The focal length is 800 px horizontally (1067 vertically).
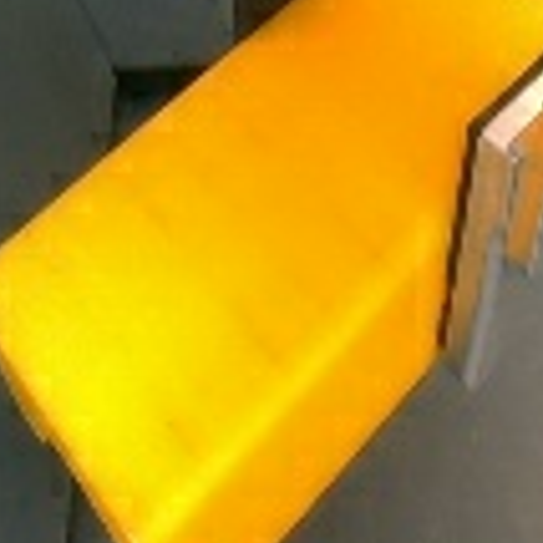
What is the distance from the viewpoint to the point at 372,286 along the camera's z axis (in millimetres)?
118

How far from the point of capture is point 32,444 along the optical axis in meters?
0.19

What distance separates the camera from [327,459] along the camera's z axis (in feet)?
0.41

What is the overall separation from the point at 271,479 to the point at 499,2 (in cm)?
7.8

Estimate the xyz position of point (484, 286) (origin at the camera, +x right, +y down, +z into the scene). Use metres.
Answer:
(0.032, 0.002, 0.119)

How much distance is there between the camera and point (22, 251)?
0.12 metres

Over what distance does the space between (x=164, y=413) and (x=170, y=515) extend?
0.01 m

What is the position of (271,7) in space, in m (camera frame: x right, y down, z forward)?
(0.000, -0.036, 0.150)

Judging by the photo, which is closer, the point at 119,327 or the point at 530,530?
the point at 119,327

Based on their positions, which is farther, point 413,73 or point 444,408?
point 444,408

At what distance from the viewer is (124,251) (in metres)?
0.12

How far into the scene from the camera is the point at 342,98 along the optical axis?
0.14 m

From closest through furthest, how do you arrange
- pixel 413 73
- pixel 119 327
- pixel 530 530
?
pixel 119 327 → pixel 413 73 → pixel 530 530

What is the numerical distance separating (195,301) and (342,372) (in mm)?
23

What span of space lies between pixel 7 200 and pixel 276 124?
0.328 ft

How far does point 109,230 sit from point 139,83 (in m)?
0.15

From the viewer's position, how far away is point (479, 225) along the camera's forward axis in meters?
0.12

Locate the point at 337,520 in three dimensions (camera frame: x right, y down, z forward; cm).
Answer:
(1.6, 4.6, 19.2)

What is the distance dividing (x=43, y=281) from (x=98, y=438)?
0.02 m

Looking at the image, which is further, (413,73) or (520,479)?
(520,479)

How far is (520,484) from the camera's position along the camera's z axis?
7.61 inches

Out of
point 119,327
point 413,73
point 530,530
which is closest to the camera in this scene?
point 119,327

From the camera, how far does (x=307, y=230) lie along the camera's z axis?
12.3 cm
